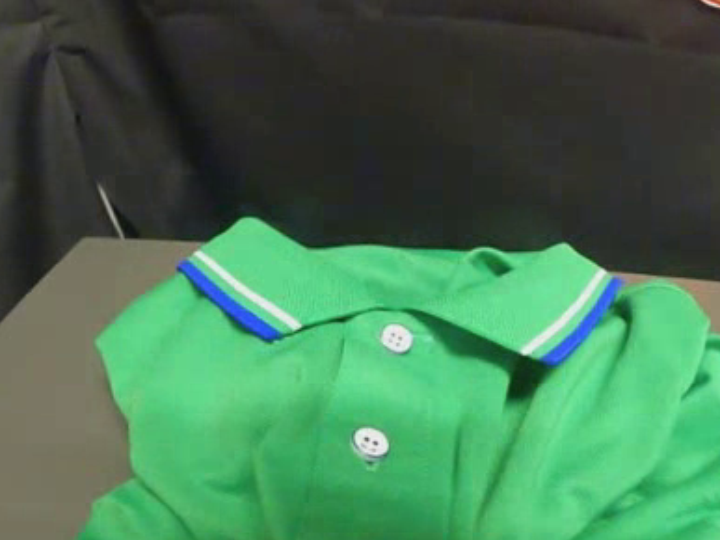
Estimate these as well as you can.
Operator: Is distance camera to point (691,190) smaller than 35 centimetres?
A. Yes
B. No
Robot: B.
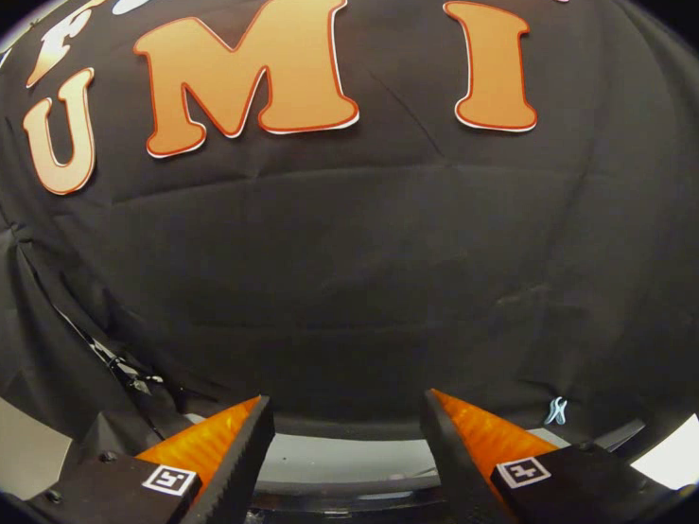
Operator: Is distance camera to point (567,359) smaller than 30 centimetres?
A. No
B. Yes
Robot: A.
